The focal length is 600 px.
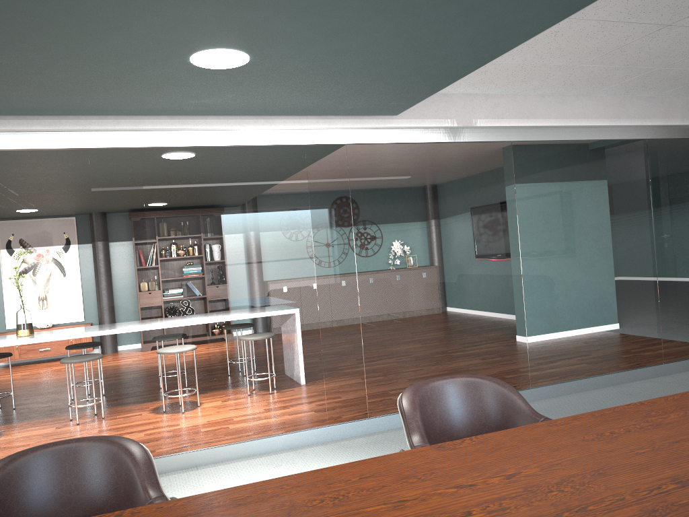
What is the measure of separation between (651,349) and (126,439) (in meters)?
4.36

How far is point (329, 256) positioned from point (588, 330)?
2.13 m

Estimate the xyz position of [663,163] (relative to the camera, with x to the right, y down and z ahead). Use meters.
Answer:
(2.55, -0.76, 4.77)

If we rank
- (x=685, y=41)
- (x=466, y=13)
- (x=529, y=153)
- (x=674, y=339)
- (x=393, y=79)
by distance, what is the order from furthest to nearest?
1. (x=674, y=339)
2. (x=529, y=153)
3. (x=685, y=41)
4. (x=393, y=79)
5. (x=466, y=13)

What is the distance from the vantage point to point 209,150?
3.56 metres

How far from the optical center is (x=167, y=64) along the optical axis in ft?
8.26

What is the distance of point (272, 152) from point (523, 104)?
6.03 feet

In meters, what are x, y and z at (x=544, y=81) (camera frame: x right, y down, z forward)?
(1.32, -1.16, 3.93)

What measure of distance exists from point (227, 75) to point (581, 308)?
314cm

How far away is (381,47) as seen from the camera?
252 cm

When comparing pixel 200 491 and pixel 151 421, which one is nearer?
pixel 200 491

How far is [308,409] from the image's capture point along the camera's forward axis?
3.74 metres

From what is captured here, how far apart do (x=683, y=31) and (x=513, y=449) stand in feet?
9.11

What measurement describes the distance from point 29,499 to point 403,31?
6.55ft

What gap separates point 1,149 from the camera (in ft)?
10.4

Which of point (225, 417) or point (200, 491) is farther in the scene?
point (225, 417)

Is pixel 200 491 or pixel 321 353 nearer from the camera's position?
pixel 200 491

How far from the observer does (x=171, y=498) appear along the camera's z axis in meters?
1.44

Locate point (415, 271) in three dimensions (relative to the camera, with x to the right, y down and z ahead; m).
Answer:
(0.48, 0.09, 4.01)

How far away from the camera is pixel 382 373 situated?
392 cm

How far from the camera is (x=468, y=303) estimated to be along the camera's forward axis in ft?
13.6

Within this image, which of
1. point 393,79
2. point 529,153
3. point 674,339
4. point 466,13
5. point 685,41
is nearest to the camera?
point 466,13

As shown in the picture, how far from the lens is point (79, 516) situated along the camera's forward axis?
1473 millimetres
